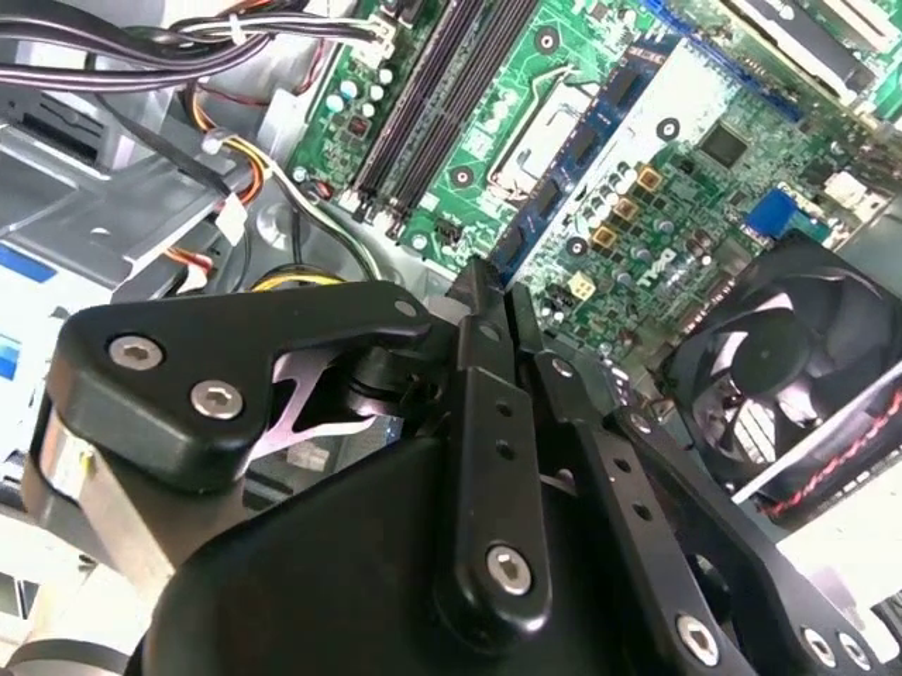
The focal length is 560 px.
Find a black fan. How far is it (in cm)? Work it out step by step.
Position in the image: (804, 334)
Opposite edges: (688, 426), (866, 278)
Size in pixels = sqrt((866 - 688)**2 + (426 - 278)**2) = 231 px
Actual size ~ 9.3 cm
Depth = focal length * actual size / size in pixels = 560 * 9.3 / 231 = 22.5 cm
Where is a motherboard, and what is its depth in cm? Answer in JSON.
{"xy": [512, 175], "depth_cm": 28.7}
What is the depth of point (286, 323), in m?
0.092
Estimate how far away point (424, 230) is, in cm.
30.8
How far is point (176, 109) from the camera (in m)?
0.255
